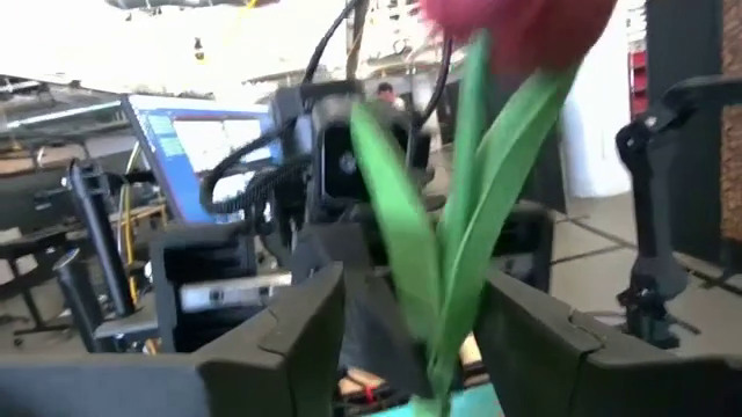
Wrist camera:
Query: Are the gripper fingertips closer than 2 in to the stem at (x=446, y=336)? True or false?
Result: True.
